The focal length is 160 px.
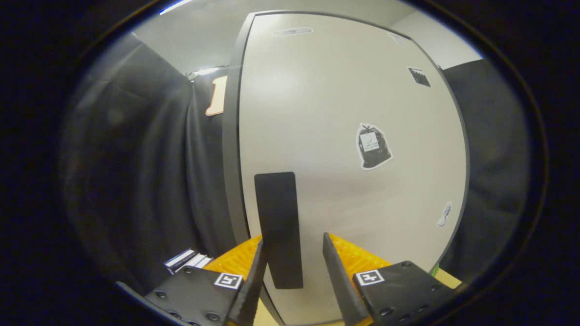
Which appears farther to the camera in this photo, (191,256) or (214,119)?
(214,119)

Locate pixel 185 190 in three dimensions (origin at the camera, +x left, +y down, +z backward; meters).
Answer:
(0.549, 0.154, -0.703)

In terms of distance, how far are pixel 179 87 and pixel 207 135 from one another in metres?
0.429

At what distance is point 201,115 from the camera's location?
0.784 m

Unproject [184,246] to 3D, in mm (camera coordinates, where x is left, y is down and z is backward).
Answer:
(545, 470, -570)

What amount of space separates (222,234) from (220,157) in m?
0.469

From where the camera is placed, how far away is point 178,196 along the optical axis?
646 mm

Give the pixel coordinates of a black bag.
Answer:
[373, 146]

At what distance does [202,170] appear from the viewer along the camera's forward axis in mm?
742

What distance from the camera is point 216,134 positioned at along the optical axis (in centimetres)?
78.4

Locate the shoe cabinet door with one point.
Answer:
[351, 107]

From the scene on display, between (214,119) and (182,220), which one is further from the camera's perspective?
(214,119)

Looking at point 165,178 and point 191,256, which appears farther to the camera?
point 165,178

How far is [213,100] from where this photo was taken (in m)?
0.801

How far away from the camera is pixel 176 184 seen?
0.653 m

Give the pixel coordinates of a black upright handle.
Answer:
[278,228]

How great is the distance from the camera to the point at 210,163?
2.484ft

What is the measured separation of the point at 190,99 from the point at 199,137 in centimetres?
33.4

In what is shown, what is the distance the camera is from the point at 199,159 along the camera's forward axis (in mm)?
748

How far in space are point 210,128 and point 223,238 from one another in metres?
0.684
